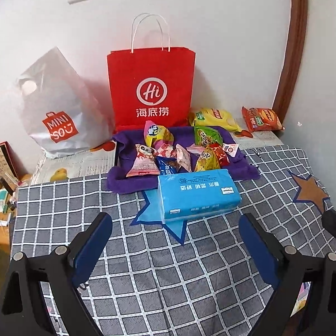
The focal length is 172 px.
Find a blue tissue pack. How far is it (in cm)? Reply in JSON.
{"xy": [198, 194], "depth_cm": 31.7}
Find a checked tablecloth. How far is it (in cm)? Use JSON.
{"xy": [178, 266], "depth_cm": 26.7}
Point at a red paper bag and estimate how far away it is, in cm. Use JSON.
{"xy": [151, 86], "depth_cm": 42.4}
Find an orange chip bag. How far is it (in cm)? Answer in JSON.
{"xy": [262, 119], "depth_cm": 61.6}
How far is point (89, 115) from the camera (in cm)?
41.1
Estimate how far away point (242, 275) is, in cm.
25.1
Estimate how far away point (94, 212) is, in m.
0.33
